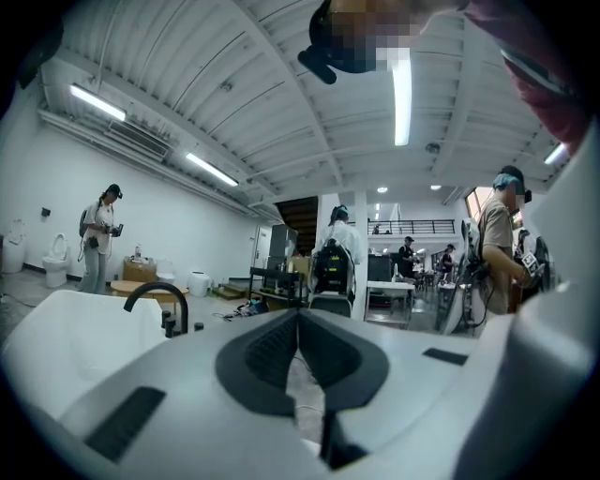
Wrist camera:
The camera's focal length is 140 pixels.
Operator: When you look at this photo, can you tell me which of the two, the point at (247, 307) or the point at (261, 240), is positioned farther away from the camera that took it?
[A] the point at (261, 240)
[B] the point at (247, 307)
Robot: A
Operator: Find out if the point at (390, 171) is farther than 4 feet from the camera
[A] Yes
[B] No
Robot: A
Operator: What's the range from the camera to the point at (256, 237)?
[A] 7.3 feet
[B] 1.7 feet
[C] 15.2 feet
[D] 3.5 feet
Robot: C
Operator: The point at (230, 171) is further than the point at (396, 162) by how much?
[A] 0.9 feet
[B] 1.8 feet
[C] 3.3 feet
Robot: B
